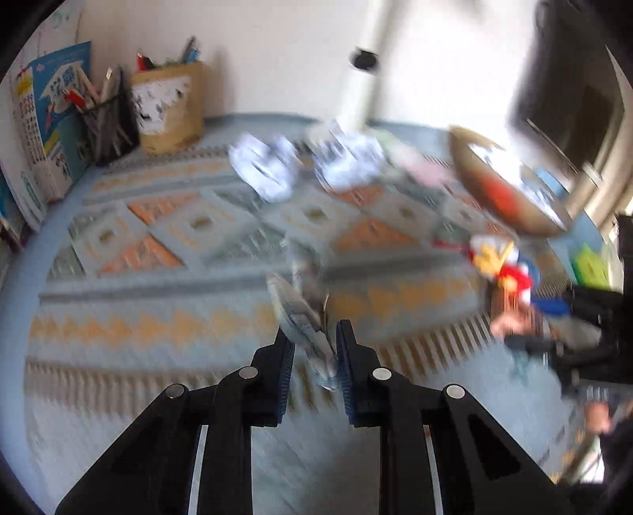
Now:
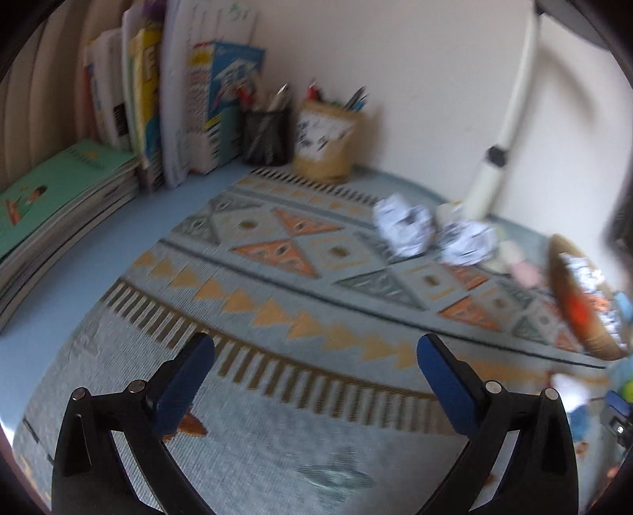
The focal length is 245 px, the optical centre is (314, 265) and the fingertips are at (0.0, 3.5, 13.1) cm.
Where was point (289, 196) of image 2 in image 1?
[141, 182]
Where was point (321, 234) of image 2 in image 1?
[178, 212]
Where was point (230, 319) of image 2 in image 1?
[118, 355]
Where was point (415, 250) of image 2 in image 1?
[284, 187]
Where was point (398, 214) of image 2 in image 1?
[255, 154]
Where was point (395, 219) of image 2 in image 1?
[253, 160]
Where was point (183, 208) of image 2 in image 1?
[51, 249]
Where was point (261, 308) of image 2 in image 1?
[138, 327]
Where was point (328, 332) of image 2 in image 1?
[211, 324]
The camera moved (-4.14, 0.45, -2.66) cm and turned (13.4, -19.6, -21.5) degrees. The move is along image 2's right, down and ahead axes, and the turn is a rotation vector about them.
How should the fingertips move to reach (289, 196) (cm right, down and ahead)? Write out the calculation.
Match in image 1: (141, 182)
Lens distortion: too large to triangulate
Depth ≈ 31.2 cm
Right of the camera ≈ -3.2 cm
Down from the camera ≈ -9.1 cm
Offset = (right, down, depth) - fingertips = (-3.2, -9.1, 31.2) - (0.0, 3.5, 13.1) = (-3.2, -12.6, 18.1) cm
Between the fingers? no
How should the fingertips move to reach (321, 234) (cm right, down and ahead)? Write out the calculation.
Match in image 1: (178, 212)
Lens distortion: too large to triangulate
Depth ≈ 25.7 cm
Right of the camera = (x - centre x) * depth / focal length = (321 - 314) * 25.7 / 245 = 0.7 cm
Down from the camera = (y - centre y) * depth / focal length = (234 - 265) * 25.7 / 245 = -3.3 cm
Offset = (right, down, depth) - fingertips = (0.7, -3.3, 25.7) - (0.0, 3.5, 13.1) = (0.7, -6.8, 12.6) cm
Between the fingers? no
